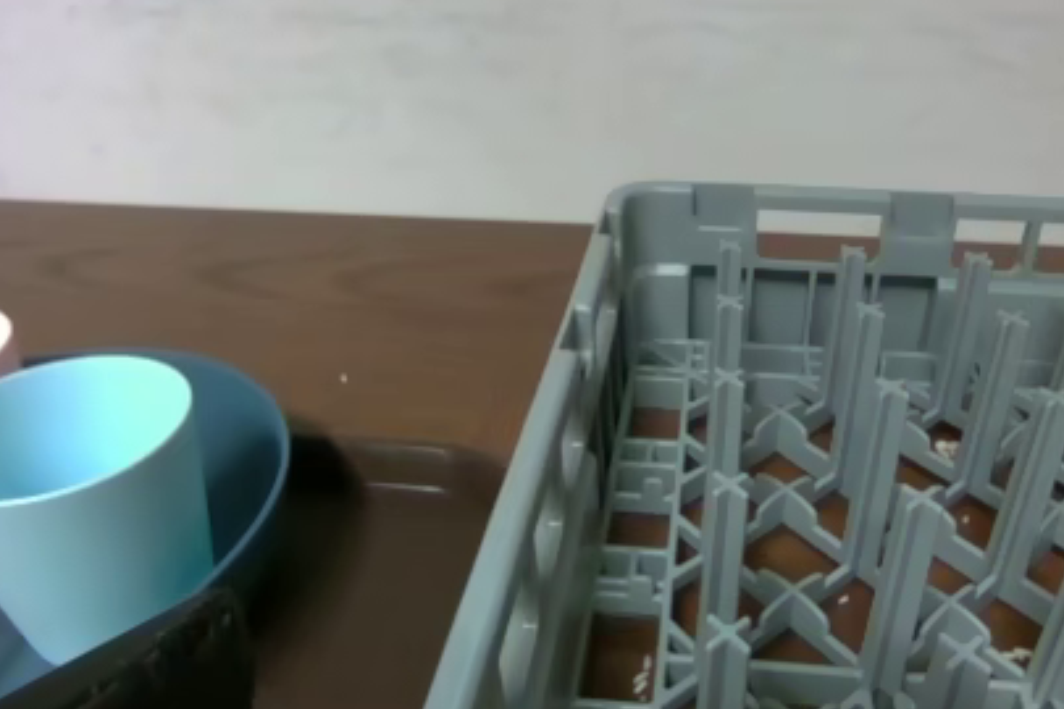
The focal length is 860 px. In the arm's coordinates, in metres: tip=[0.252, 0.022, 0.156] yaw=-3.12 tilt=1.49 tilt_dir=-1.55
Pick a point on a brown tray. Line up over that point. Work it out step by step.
Brown tray: at (387, 500)
Going straight down, the gripper lands: below the image
Error right in the image ≈ -0.112 m
Error up in the image ≈ 0.217 m
Image right, in the arm's axes = (cos(yaw), sin(yaw)) = (cos(-3.12), sin(-3.12)) = (-1.000, -0.022)
Image up, in the arm's axes = (-sin(yaw), cos(yaw)) = (0.022, -1.000)
Move = error right × image right + error up × image up = -0.112 × (-1.000, -0.022) + 0.217 × (0.022, -1.000) = (0.117, -0.215) m
New position = tip + move = (0.252, 0.022) + (0.117, -0.215) = (0.369, -0.193) m
Distance to move = √(0.117² + (-0.215)²) = 0.245 m
Lined up before moving (within 0.02 m)? 0.245 ≥ 0.02, so no
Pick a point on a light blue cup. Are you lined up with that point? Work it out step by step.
Light blue cup: at (51, 468)
Going straight down, the gripper lands: below the image
Error right in the image ≈ -0.199 m
Error up in the image ≈ 0.158 m
Image right, in the arm's axes = (cos(yaw), sin(yaw)) = (cos(-3.12), sin(-3.12)) = (-1.000, -0.022)
Image up, in the arm's axes = (-sin(yaw), cos(yaw)) = (0.022, -1.000)
Move = error right × image right + error up × image up = -0.199 × (-1.000, -0.022) + 0.158 × (0.022, -1.000) = (0.202, -0.154) m
New position = tip + move = (0.252, 0.022) + (0.202, -0.154) = (0.454, -0.132) m
Distance to move = √(0.202² + (-0.154)²) = 0.254 m
Lined up (within 0.02 m)? 0.254 ≥ 0.02, so no
